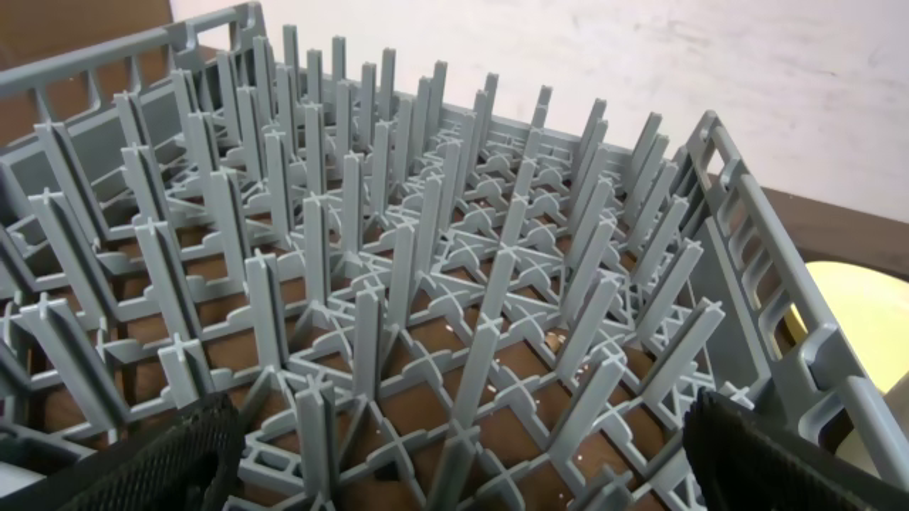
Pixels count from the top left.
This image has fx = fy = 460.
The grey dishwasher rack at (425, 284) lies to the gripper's left.
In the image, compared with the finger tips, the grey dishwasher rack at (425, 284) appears higher.
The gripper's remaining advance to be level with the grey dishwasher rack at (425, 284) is 0.22 m.
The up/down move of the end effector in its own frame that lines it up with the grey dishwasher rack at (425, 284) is 0.09 m down.
